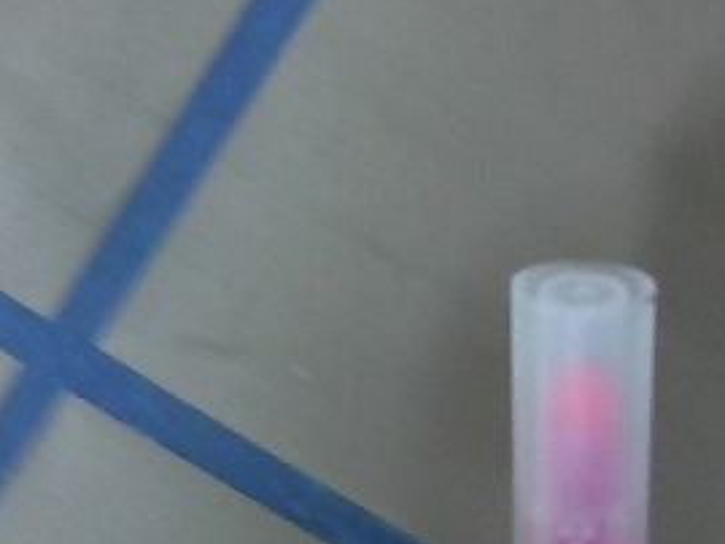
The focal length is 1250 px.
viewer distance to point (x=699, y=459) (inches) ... 9.2
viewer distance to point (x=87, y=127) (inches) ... 9.1
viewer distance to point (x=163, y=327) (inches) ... 9.4
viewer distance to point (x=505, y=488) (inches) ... 9.4
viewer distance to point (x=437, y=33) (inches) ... 8.7
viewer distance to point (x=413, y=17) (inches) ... 8.7
